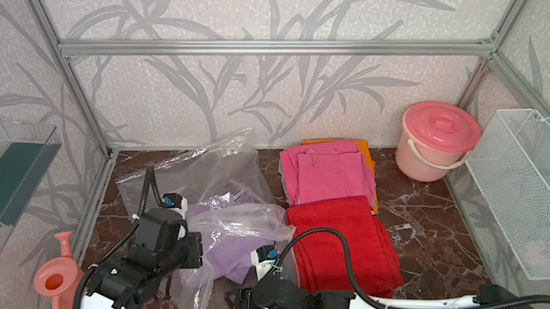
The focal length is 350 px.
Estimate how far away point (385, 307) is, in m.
0.515
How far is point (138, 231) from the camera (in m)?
0.554
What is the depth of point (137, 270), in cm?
52.6
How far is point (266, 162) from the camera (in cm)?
120.0
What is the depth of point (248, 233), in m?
0.748
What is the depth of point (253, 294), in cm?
58.9
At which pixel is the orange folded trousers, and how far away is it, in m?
(367, 155), 1.146 m
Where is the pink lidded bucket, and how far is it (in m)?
(425, 154), 1.026 m
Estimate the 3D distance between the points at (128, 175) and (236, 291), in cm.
63.9
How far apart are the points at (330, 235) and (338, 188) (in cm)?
36.7
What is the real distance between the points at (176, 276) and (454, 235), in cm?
79.0
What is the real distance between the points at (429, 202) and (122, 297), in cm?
95.0
